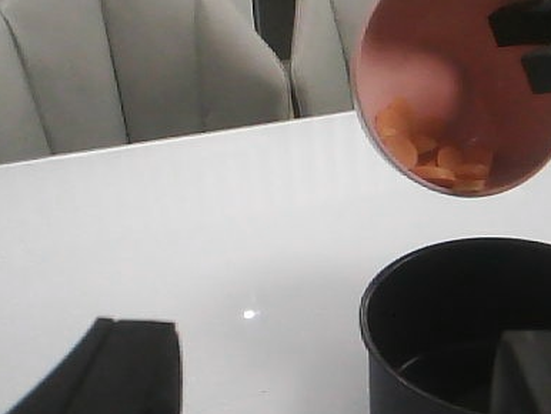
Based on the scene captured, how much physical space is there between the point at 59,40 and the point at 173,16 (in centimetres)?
17.5

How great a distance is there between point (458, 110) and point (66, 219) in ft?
1.478

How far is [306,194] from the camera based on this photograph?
73.7 cm

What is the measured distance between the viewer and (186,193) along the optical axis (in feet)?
2.500

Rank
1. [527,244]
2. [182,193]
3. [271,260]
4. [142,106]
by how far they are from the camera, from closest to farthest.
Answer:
[527,244], [271,260], [182,193], [142,106]

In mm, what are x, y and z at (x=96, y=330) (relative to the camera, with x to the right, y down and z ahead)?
(-26, 18, 105)

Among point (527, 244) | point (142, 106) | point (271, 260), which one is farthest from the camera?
point (142, 106)

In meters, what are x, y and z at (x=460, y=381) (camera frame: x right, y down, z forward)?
(0.121, 0.115, 0.452)

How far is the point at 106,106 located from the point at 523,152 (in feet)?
2.849

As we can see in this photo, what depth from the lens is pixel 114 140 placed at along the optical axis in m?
1.163

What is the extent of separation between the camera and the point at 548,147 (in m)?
0.382

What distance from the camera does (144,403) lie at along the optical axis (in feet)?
0.297

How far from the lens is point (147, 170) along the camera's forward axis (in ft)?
2.696

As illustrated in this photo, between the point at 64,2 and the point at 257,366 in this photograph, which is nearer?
the point at 257,366

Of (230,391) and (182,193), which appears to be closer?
(230,391)

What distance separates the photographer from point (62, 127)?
111.3cm

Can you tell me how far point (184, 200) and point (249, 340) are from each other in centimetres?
25.5

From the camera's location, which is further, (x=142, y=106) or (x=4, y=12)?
(x=142, y=106)

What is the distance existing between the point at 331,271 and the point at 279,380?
14.2cm

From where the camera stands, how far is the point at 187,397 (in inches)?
18.79

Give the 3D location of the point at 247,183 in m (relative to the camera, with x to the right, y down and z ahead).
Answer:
(-0.030, -0.026, 0.772)

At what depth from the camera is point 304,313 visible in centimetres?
54.8
